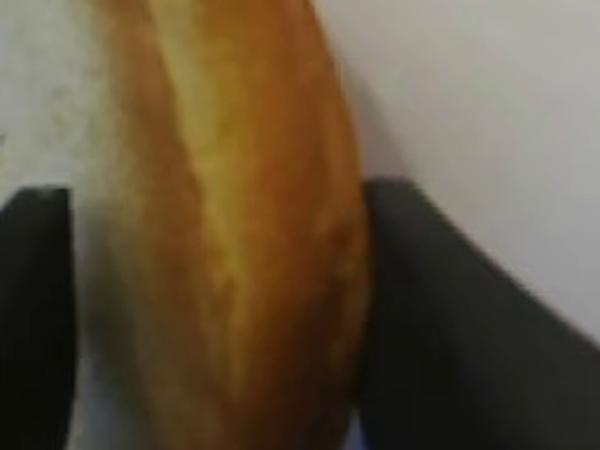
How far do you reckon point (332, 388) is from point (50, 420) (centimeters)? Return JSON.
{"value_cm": 2.7}
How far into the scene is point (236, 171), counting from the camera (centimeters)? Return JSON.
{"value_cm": 10.5}
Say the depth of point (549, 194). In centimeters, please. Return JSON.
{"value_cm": 15.7}
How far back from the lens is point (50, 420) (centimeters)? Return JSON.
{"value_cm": 11.0}
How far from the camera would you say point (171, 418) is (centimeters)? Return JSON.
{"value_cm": 11.4}
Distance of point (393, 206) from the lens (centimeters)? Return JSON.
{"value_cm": 11.3}
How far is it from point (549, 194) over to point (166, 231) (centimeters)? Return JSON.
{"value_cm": 6.6}
